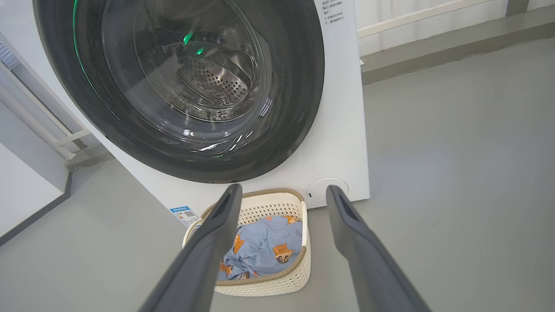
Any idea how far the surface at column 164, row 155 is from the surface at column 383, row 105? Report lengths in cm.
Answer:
About 84.9 centimetres apart.
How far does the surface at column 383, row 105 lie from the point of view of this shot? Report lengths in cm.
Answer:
Maybe 89.9 centimetres.
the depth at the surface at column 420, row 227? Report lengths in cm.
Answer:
I'd say 47.1 centimetres.
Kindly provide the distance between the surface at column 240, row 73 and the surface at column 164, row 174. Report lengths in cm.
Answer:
It comes to 31.0 centimetres.
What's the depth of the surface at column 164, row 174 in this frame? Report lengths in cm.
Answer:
It's about 52.6 centimetres away.
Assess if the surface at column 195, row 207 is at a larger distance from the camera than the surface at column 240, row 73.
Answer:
Yes
